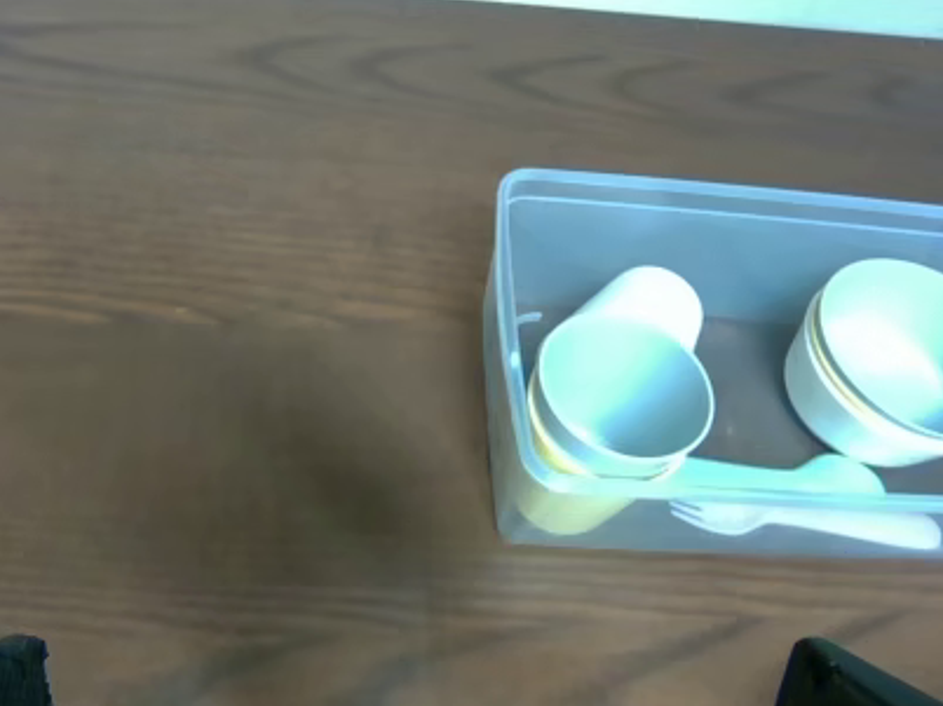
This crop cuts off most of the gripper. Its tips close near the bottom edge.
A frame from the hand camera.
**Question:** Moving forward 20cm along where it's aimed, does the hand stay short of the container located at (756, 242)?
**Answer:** yes

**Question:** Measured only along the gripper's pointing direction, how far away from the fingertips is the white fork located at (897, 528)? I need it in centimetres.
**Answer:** 23.7cm

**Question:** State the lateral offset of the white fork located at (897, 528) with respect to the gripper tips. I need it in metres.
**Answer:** right: 0.241m

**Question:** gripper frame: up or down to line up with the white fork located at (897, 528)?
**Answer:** down

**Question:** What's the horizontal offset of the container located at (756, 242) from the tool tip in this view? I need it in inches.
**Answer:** right: 7.9in

